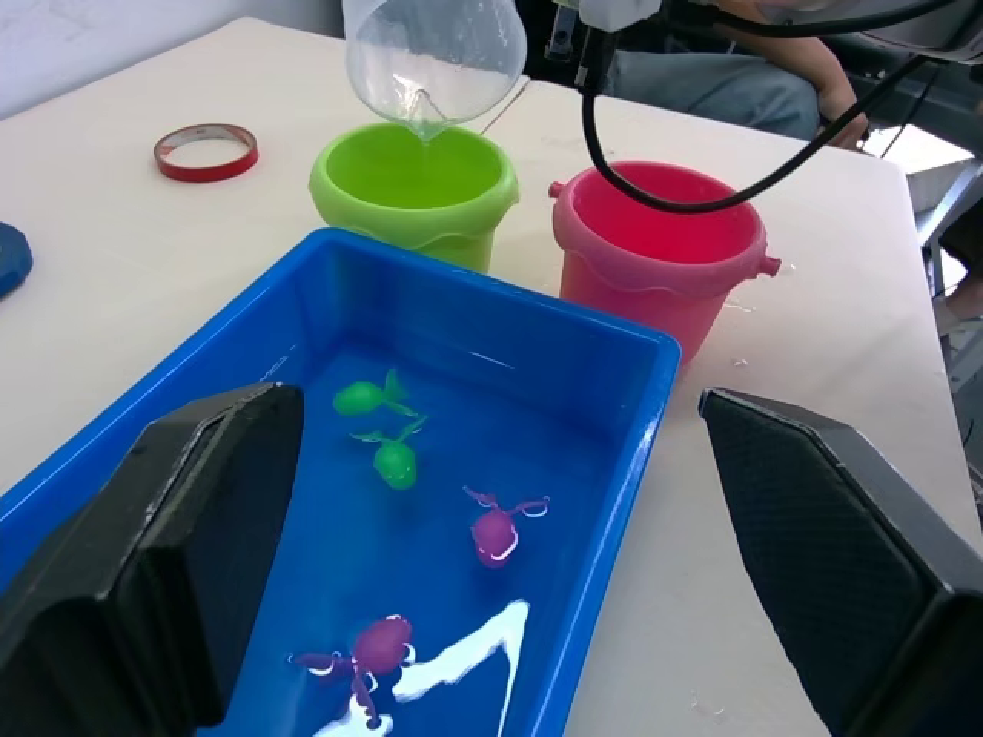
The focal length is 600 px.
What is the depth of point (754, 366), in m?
0.389
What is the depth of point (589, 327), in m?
0.268
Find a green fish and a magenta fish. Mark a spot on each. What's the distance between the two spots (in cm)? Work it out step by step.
Green fish: at (363, 398), depth ≈ 31.3 cm
Magenta fish: at (493, 533), depth ≈ 25.9 cm
Gap across the image ≈ 8.7 cm
Depth gap = 31.3 - 25.9 = 5.4 cm
Distance = √(gap across the image² + depth gap²) = √(8.7² + 5.4²) = 10.2 cm
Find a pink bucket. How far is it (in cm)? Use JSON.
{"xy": [642, 264], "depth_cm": 29.3}
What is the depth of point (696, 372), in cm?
37.5
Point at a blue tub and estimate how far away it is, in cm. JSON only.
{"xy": [544, 392], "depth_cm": 29.2}
